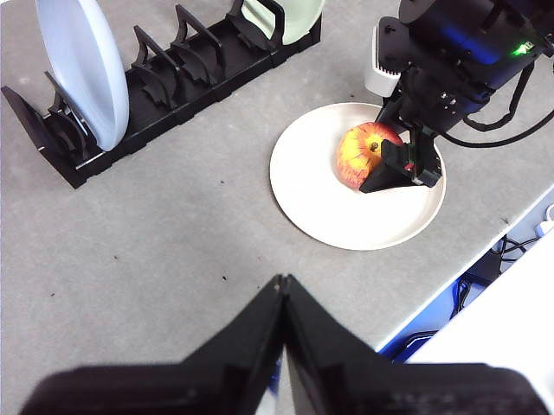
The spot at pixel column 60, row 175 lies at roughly 19.5 inches from the camera.
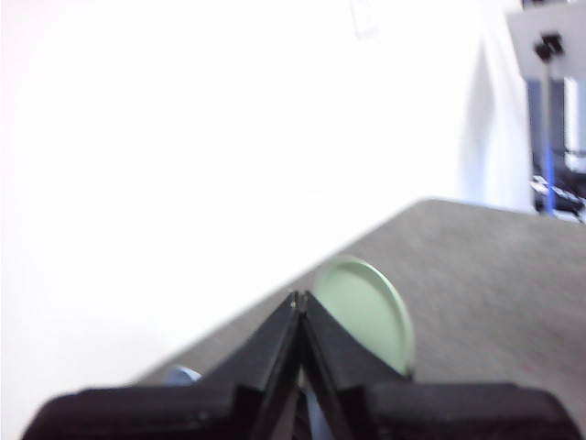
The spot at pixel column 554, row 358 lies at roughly 24.3 inches from the camera.
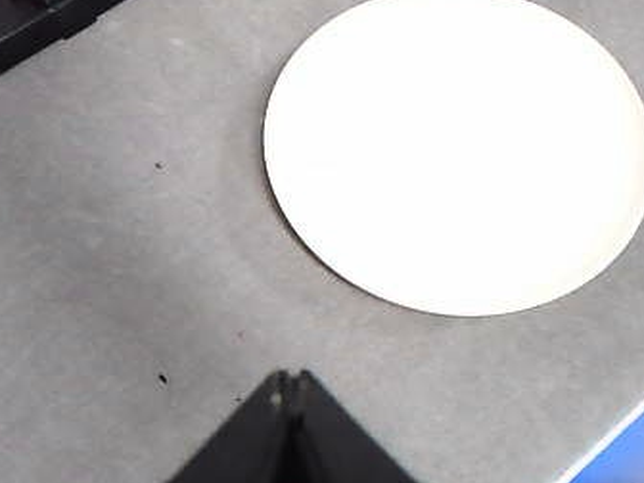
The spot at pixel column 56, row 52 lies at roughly 20.3 inches from the camera.
